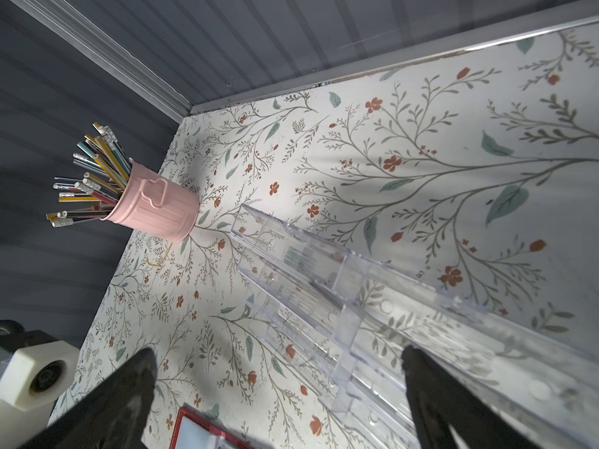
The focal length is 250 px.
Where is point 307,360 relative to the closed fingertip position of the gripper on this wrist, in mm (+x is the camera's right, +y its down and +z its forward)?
(12, 65, 133)

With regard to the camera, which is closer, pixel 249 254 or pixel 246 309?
pixel 246 309

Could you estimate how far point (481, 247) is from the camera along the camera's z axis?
0.185 metres

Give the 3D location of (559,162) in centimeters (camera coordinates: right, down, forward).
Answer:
(17.1, -3.8, 17.7)

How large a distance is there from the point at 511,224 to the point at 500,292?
4.4 cm

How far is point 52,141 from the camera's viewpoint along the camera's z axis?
45.9cm

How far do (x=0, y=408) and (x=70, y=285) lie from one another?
501mm

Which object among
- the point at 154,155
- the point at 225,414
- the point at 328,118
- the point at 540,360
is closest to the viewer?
the point at 540,360

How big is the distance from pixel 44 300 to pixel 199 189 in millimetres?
412

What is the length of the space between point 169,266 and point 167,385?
0.167m

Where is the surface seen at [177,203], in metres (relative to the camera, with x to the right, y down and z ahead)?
(-0.192, -0.031, 0.380)

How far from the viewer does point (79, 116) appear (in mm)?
481

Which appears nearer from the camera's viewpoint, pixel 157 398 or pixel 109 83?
pixel 157 398

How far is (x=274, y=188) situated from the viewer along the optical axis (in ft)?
1.067

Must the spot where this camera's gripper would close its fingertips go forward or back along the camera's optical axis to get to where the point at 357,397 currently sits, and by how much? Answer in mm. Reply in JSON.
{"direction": "forward", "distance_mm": 100}

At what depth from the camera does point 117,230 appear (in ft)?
1.867

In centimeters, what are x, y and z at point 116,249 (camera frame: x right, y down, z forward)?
(-43.9, 5.6, 57.3)

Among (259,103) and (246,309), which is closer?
(246,309)

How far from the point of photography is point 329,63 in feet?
1.160

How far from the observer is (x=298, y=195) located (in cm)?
29.8

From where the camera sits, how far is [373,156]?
0.257 m

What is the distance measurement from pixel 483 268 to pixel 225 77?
1.587 feet

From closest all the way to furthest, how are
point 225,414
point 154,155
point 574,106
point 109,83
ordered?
point 574,106
point 225,414
point 109,83
point 154,155

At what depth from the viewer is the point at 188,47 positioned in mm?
421

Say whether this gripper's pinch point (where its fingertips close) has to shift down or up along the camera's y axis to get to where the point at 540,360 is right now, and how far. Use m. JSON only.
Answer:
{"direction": "down", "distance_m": 0.020}

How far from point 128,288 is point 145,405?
48.4 cm

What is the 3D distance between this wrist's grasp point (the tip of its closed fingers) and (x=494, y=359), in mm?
143
